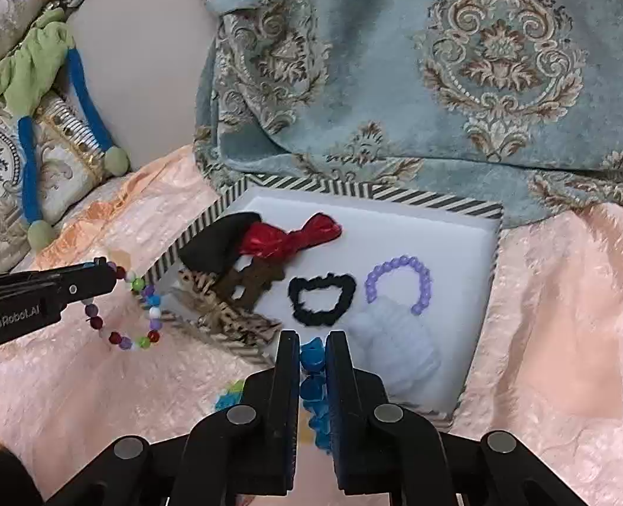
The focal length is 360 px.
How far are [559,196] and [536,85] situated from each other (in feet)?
0.432

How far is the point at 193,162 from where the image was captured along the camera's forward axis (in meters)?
0.596

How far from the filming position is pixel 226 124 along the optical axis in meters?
0.520

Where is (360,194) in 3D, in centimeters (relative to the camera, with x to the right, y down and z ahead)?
(5.5, -6.6, 40.8)

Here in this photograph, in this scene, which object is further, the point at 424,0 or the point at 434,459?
the point at 424,0

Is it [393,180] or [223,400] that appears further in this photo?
[393,180]

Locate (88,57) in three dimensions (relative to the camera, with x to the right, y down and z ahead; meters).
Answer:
(-0.543, -0.479, 0.674)

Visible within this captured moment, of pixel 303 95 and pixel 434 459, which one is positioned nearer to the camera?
pixel 434 459

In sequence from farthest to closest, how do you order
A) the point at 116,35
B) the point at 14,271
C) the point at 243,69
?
the point at 116,35 → the point at 14,271 → the point at 243,69

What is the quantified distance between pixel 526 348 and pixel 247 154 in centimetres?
46.5

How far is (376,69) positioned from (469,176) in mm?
180

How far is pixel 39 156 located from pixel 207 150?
0.457m

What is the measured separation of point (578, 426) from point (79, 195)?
0.939 metres

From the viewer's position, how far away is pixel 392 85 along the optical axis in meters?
0.421

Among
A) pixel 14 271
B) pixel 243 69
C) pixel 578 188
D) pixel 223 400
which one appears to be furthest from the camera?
pixel 14 271

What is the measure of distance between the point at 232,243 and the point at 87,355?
199 millimetres

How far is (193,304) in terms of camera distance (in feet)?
1.129

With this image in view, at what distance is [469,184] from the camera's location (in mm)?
400

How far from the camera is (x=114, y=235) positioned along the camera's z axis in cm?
51.3

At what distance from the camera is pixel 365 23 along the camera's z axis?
1.302 feet

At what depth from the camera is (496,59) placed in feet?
1.134

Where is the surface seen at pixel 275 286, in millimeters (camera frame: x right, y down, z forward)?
(-35, 33, 359)

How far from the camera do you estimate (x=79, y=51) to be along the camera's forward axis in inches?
26.60
